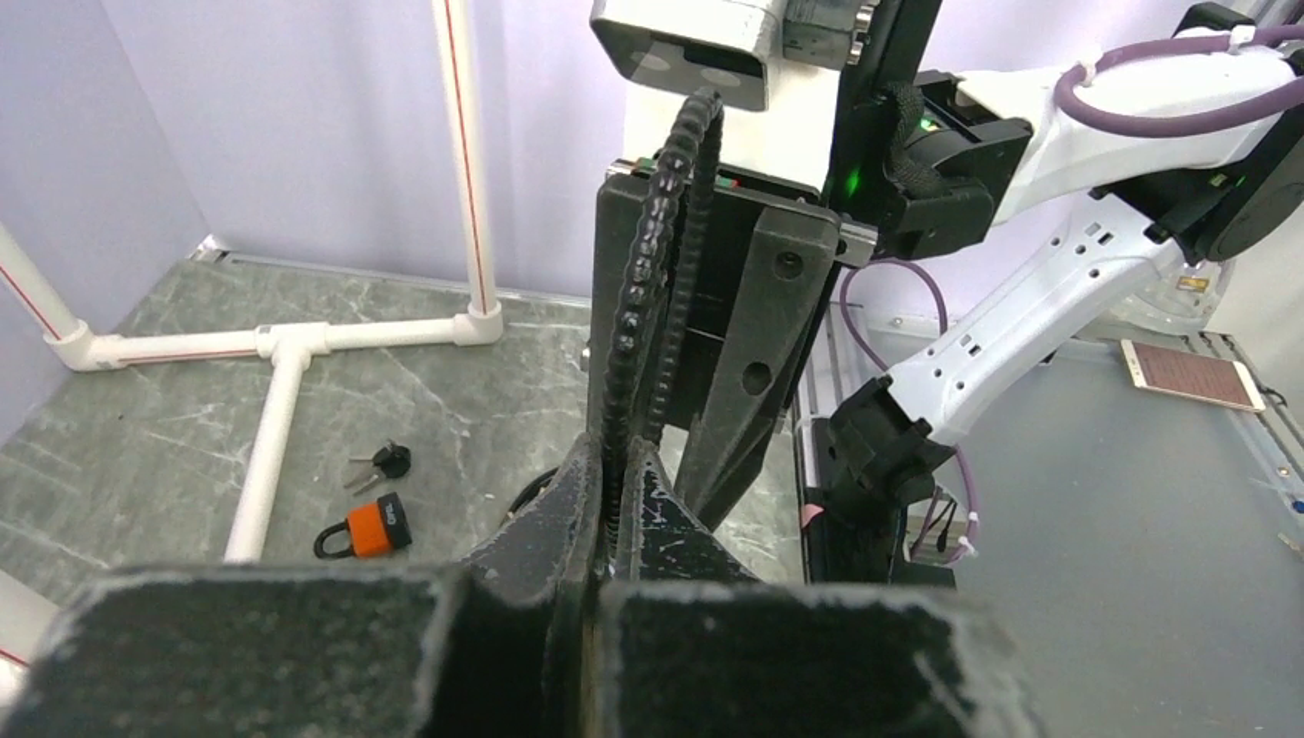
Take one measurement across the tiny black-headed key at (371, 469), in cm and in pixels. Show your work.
True size ≈ 5.6 cm
Edge pixels: (351, 480), (409, 452)
Size in pixels = √((409 − 351)² + (480 − 452)²) = 64 px
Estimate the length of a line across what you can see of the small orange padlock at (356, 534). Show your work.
True size ≈ 7.8 cm
Edge pixels: (313, 550), (404, 517)
Size in pixels = √((404 − 313)² + (550 − 517)²) = 97 px
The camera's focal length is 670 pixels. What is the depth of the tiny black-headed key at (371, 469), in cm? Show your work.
Distance = focal length × true size / size in pixels = 670 × 5.6 / 64 = 58.6 cm
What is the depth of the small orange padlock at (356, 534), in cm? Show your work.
Distance = focal length × true size / size in pixels = 670 × 7.8 / 97 = 53.9 cm
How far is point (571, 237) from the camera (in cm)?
76.9
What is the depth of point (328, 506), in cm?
56.8
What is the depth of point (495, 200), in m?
0.74
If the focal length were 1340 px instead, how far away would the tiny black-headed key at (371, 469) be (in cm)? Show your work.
Distance = focal length × true size / size in pixels = 1340 × 5.6 / 64 = 117.2 cm
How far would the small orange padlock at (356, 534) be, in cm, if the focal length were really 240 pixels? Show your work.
Distance = focal length × true size / size in pixels = 240 × 7.8 / 97 = 19.3 cm
